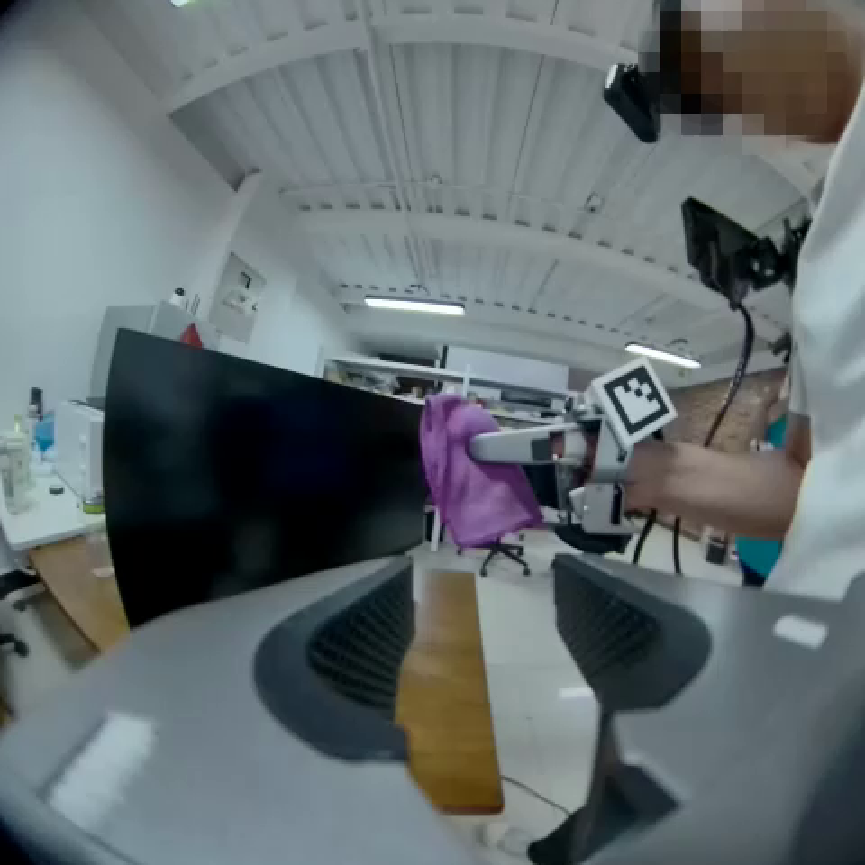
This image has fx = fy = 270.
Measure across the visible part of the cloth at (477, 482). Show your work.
Real span ≈ 14.3 cm
Opposite edges: (442, 394), (499, 537)
Span in pixels = √((499 - 442)² + (537 - 394)²) = 154 px
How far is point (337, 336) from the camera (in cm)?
294.0
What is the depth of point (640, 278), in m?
1.822
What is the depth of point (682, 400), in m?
3.581
